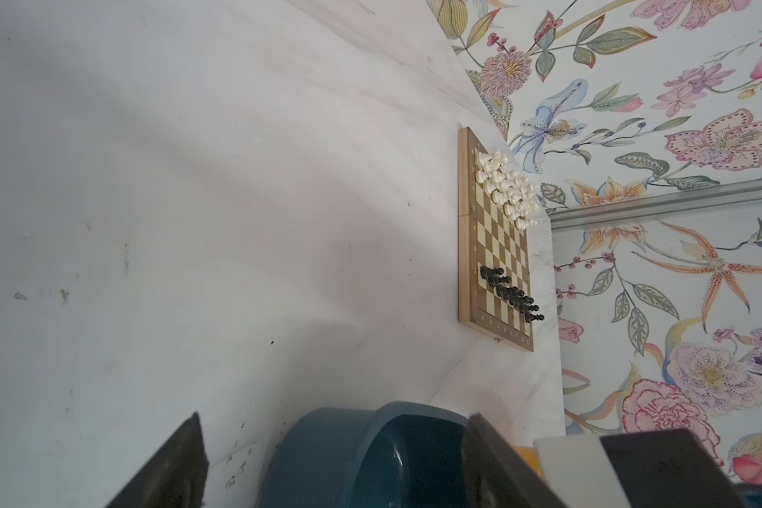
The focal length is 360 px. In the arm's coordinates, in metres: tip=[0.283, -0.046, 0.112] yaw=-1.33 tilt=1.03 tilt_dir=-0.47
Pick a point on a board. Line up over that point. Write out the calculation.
Board: pixel (493, 244)
Where the gripper would land: (158, 396)
Gap right in the picture ≈ 0.415 m
Gap up in the picture ≈ 0.127 m
Picture right, in the arm's axes = (cos(yaw), sin(yaw)) = (cos(-1.33), sin(-1.33)) = (0.238, -0.971)
Picture up, in the arm's axes = (-sin(yaw), cos(yaw)) = (0.971, 0.238)
Move = gap right * picture right + gap up * picture up = 0.415 * (0.238, -0.971) + 0.127 * (0.971, 0.238) = (0.222, -0.373) m
New position = tip + move = (0.283, -0.046) + (0.222, -0.373) = (0.505, -0.419) m
Length of the move = sqrt(0.222^2 + (-0.373)^2) = 0.434 m
Already lined up (within 0.02 m)? 0.434 >= 0.02, so no
